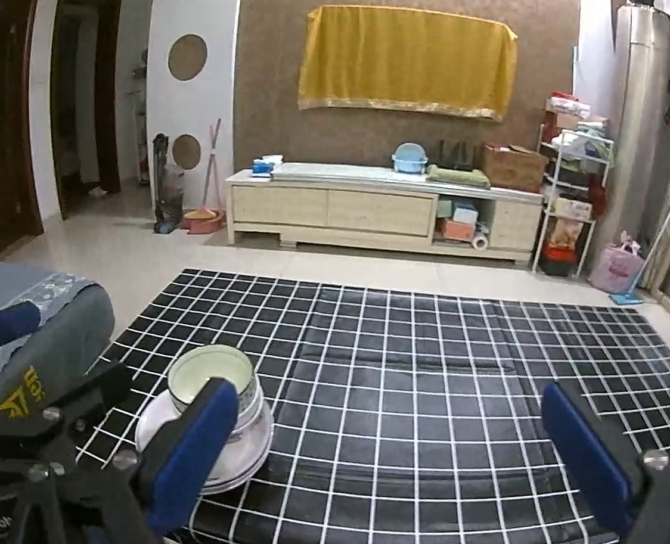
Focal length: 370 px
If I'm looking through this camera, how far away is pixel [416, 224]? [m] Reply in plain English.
Measured from the camera, pixel [416, 224] is 1.674 metres away.
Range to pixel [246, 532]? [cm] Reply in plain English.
The range from the camera to pixel [246, 532] is 27.6 centimetres.
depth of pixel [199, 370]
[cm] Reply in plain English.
Seen from the camera, pixel [199, 370] lies at a depth of 34.0 centimetres.
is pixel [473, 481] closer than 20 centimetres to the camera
No.
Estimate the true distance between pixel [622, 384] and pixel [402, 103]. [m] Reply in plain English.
A straight line from pixel [622, 384] to pixel [402, 103] would be 1.608 metres long.
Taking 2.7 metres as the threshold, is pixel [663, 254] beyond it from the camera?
No.
